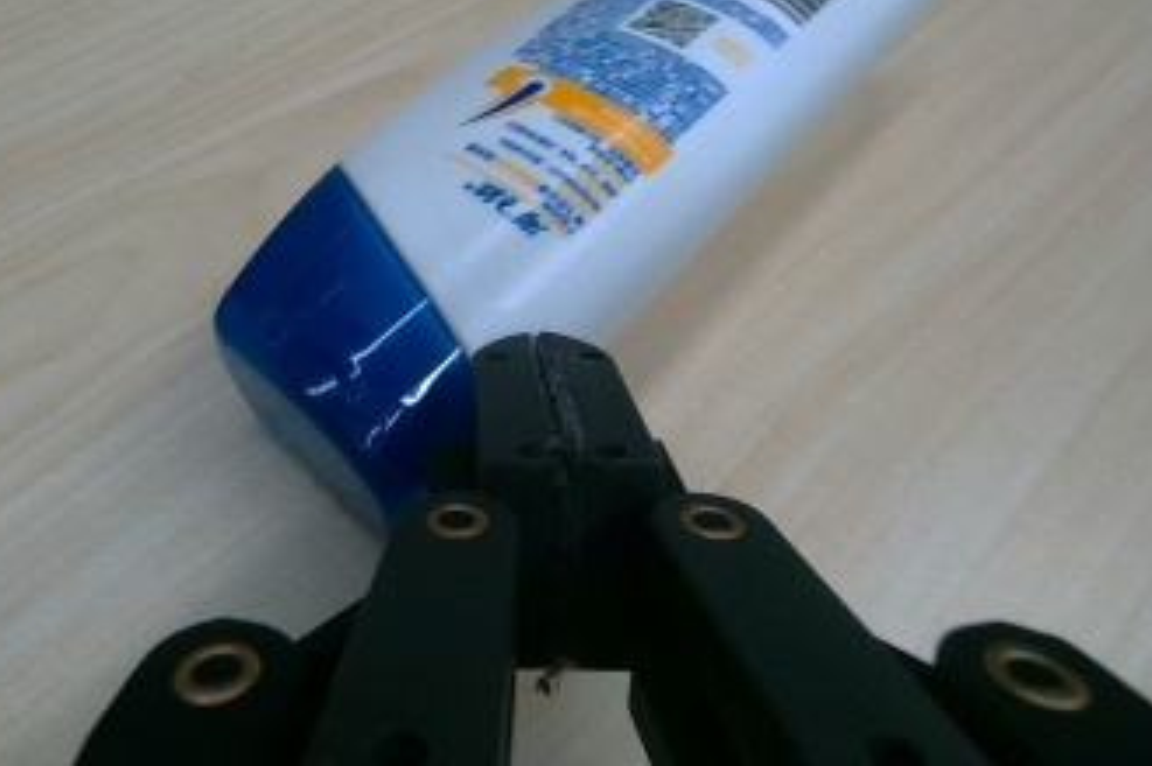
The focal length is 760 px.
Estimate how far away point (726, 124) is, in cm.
12.7
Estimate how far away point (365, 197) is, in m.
0.114
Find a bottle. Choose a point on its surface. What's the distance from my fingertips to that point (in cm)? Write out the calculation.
Where the fingertips would meet: at (534, 396), depth ≈ 11.4 cm
Bottle: at (604, 138), depth ≈ 12.0 cm
Ahead = object depth − fingertip depth = 12.0 − 11.4 = 0.6 cm
Right of the fingertips ≈ 1.2 cm
Down from the fingertips ≈ -4.0 cm
Straight-line distance = √(ahead² + right² + down²) = √(0.6² + 1.2² + (-4.0)²) = 4.2 cm
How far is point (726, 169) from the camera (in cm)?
12.8
